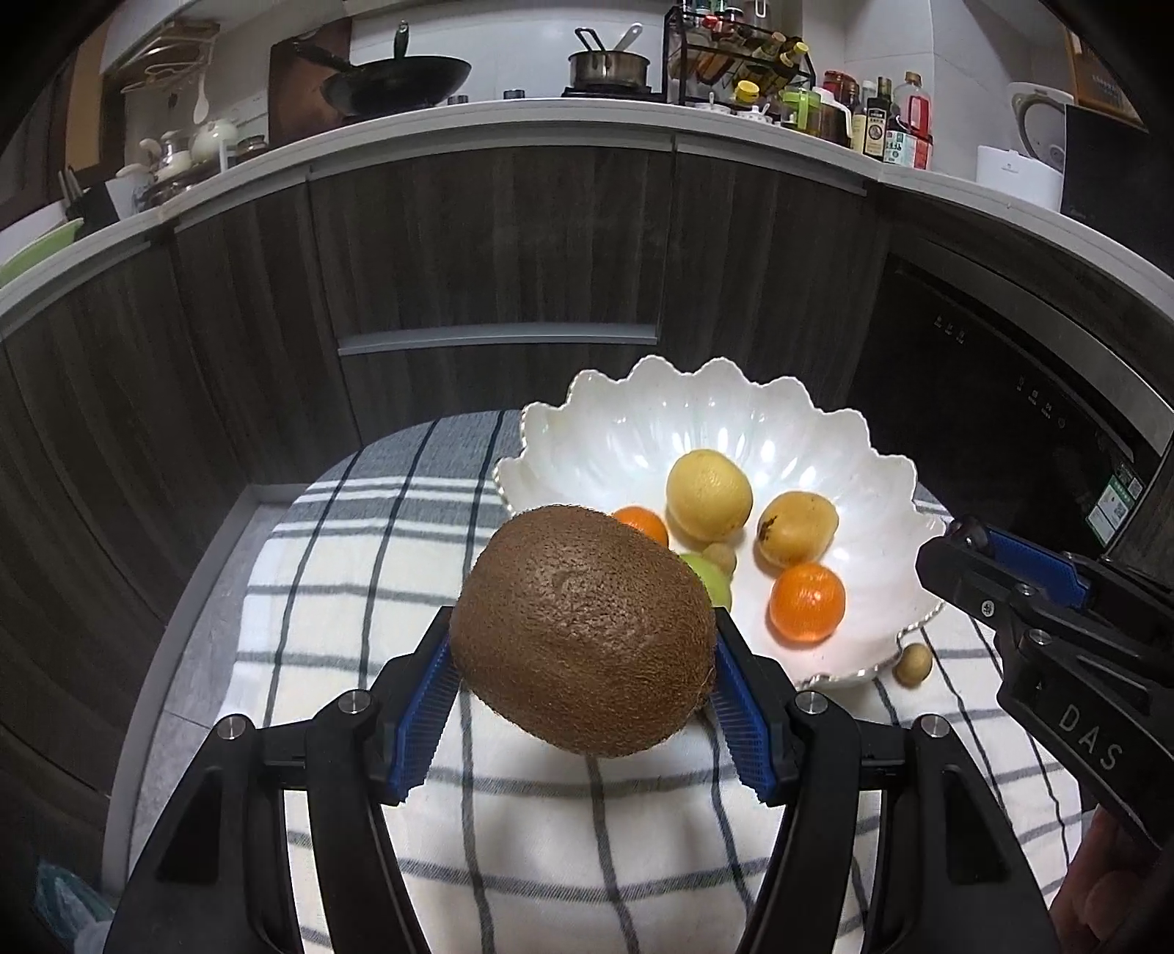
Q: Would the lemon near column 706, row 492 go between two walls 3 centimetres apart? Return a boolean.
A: false
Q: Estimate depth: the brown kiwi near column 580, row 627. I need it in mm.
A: about 83 millimetres
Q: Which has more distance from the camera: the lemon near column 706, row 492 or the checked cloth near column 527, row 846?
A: the lemon
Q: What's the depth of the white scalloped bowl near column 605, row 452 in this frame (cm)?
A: about 33.4 centimetres
